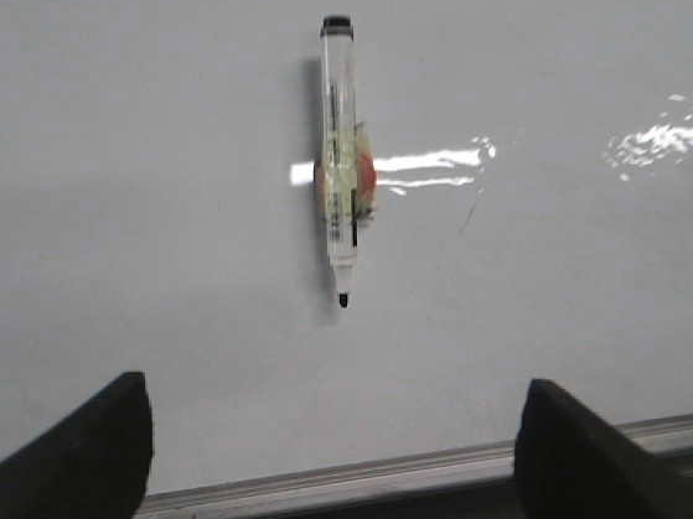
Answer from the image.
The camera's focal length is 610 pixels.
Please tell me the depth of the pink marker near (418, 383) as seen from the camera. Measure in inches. No pink marker in view.
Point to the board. (128, 159)
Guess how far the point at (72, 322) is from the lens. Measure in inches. 11.5
